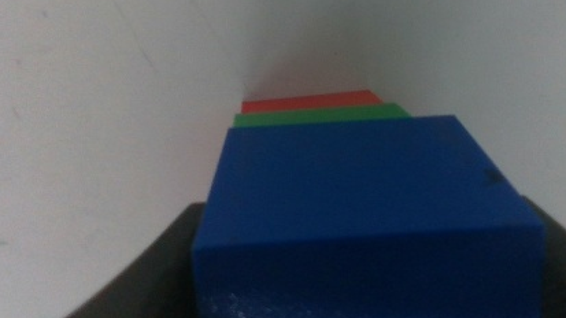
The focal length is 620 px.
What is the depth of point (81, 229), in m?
0.24
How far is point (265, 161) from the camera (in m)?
0.13
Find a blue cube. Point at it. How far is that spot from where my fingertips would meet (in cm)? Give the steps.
Where the fingertips would meet: pixel (366, 241), depth ~ 11.9 cm
Blue cube: pixel (372, 232), depth ~ 9.3 cm
Ahead = object depth - fingertip depth = 9.3 - 11.9 = -2.6 cm
Right of the fingertips ~ 0.0 cm
Down from the fingertips ~ -0.8 cm
Straight-line distance = sqrt(ahead**2 + right**2 + down**2) = sqrt((-2.6)**2 + 0.0**2 + (-0.8)**2) = 2.7 cm
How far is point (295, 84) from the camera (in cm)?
23.6
